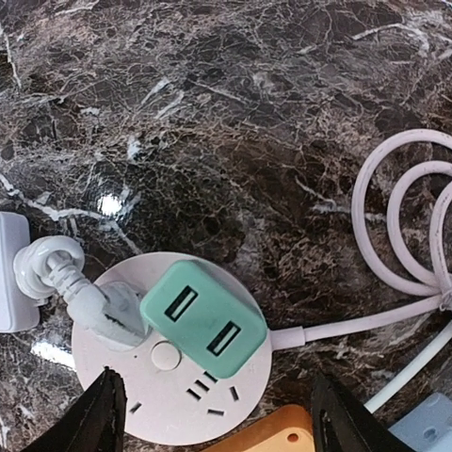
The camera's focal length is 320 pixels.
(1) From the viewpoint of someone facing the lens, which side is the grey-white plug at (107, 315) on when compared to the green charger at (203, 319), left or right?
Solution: right
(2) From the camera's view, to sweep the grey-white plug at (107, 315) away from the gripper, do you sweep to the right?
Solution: no
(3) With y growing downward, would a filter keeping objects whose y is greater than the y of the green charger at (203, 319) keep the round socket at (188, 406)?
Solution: yes
